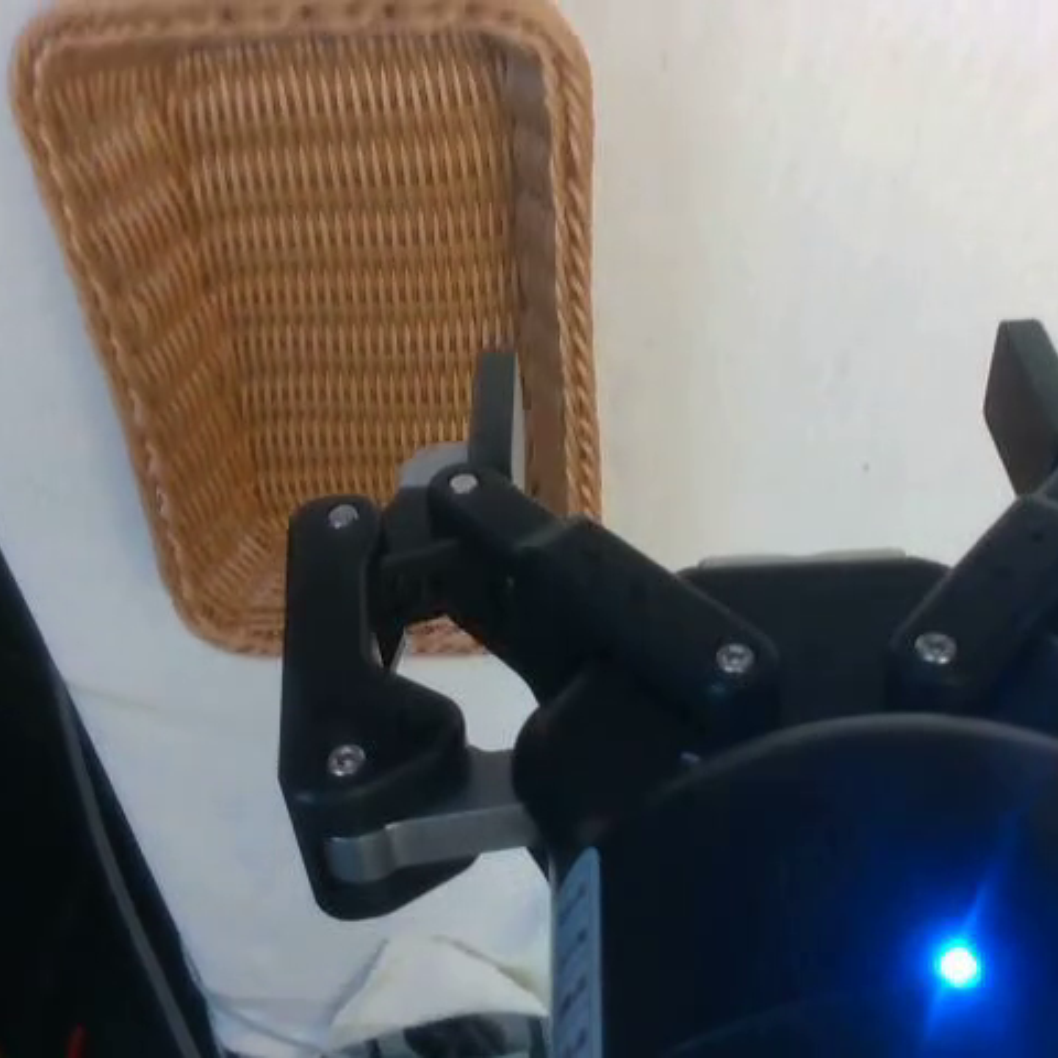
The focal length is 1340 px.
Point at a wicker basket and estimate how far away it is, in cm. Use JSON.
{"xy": [316, 199], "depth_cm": 52.0}
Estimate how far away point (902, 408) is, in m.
0.61
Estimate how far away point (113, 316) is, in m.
0.50
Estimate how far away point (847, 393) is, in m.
0.60
